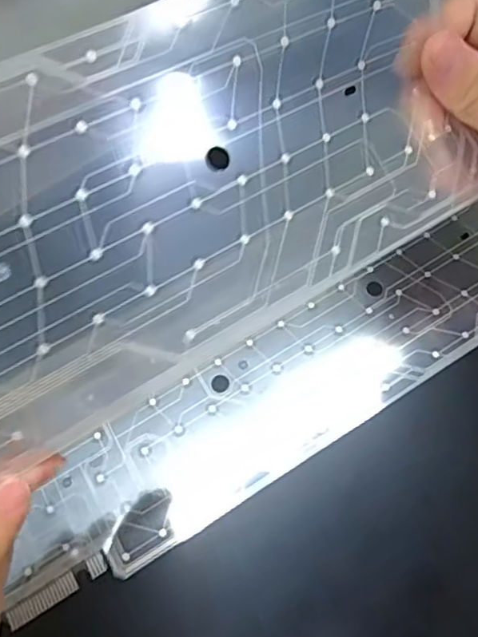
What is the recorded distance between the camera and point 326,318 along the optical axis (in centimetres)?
31.2

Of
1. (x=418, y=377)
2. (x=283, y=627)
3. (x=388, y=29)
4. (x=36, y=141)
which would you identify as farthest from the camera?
(x=418, y=377)

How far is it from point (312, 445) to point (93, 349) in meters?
0.133

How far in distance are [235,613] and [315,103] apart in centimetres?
21.6

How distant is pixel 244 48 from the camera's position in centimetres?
19.6

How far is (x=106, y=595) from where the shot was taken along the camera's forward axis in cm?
28.0

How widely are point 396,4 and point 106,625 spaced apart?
0.277 meters

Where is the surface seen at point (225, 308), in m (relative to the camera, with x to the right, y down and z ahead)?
(-0.005, -0.004, 0.210)

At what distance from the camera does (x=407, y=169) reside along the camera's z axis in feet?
0.739

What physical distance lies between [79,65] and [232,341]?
10.1cm

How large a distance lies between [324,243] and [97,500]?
6.51 inches

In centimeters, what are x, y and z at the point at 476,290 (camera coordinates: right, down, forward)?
(12.4, -1.4, 31.0)

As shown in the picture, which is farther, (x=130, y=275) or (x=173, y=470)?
(x=173, y=470)

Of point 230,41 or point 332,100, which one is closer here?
point 230,41

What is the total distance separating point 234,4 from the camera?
7.35 inches

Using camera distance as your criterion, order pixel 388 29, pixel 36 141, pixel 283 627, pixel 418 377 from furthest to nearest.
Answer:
1. pixel 418 377
2. pixel 283 627
3. pixel 388 29
4. pixel 36 141

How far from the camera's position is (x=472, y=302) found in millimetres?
308

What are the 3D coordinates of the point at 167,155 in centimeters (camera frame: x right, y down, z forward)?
(-2.4, -5.4, 19.8)

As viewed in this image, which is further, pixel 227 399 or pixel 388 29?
pixel 227 399

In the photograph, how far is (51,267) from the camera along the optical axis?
0.191 m

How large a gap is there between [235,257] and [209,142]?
0.132 feet

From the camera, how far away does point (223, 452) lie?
0.296 metres

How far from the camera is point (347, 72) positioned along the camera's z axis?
0.704ft
